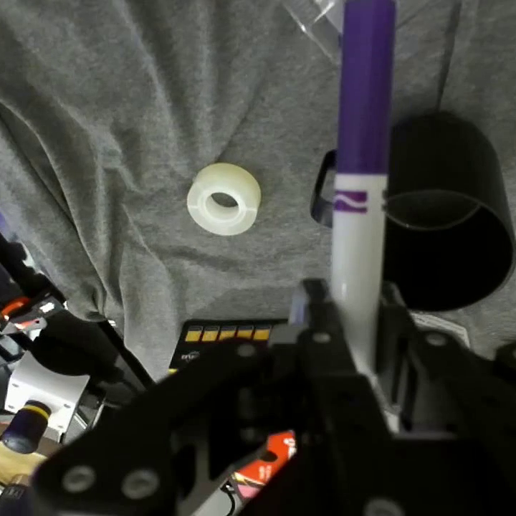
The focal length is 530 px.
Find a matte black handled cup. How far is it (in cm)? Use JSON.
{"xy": [449, 237], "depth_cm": 34.0}
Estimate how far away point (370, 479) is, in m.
0.074
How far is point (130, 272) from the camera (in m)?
0.477
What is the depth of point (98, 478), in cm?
8.2
